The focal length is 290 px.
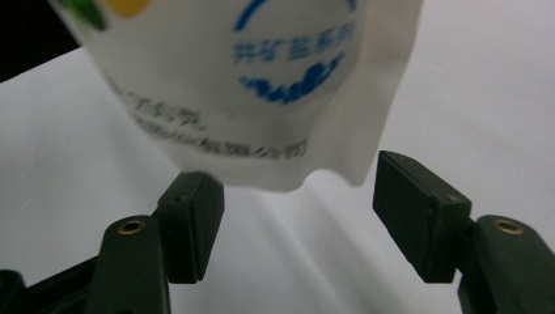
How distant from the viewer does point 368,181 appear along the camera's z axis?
0.150m

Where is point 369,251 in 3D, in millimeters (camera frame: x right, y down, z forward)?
(42, 43, 129)

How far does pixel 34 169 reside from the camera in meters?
0.195

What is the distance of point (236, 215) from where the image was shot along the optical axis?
151mm

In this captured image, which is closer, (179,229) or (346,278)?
(179,229)

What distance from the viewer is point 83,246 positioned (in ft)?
0.503

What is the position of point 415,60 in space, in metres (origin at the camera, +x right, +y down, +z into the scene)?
(0.098, -0.068, 0.201)

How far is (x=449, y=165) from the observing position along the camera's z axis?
0.149 meters

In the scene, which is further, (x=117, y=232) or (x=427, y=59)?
(x=427, y=59)

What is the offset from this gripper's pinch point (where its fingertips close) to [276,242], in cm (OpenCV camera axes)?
(-0.9, 3.5, 2.6)

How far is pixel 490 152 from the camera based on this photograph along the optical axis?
0.492 ft

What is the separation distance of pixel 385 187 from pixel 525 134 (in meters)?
0.122

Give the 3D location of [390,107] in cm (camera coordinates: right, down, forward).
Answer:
(7.0, -3.0, 17.4)

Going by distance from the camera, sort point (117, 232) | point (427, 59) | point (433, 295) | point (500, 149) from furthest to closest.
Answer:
point (427, 59), point (500, 149), point (433, 295), point (117, 232)

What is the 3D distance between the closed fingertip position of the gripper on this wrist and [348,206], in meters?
0.046

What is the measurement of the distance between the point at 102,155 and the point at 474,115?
23.7 centimetres

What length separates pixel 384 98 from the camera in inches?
6.98

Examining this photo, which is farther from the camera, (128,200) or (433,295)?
(128,200)

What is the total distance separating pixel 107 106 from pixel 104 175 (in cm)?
7.1

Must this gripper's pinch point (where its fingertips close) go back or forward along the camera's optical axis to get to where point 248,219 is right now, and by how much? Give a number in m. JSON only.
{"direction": "forward", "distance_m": 0.036}

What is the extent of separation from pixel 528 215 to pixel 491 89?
0.278ft

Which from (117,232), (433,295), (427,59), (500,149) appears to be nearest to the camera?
(117,232)

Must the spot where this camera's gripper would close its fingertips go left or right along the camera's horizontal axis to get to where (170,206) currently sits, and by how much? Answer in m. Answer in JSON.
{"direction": "left", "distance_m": 0.034}

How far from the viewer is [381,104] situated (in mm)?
175

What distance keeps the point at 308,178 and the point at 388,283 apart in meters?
0.063

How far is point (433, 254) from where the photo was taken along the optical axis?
0.223 feet

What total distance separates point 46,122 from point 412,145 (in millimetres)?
268
